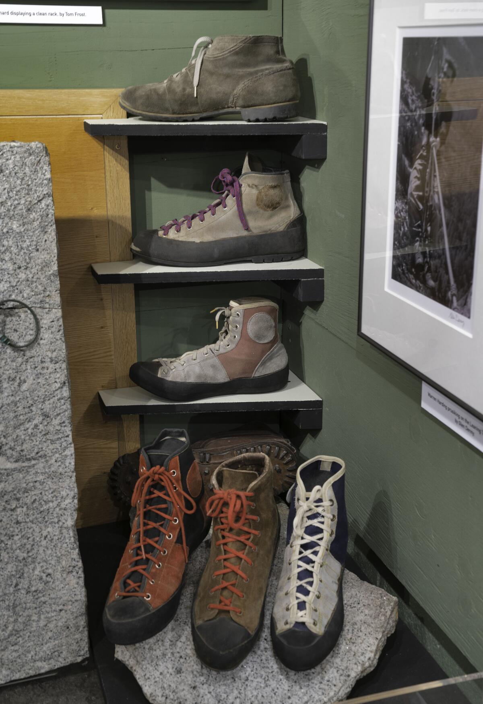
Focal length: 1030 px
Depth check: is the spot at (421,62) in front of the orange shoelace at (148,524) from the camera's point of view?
yes

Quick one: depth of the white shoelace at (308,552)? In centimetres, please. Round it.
about 141 cm

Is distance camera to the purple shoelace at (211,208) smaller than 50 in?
no

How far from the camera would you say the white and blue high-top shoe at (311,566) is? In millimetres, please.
about 1399 mm

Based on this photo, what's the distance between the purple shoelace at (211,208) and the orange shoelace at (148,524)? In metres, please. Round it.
about 0.50 m

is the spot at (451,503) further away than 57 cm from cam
yes

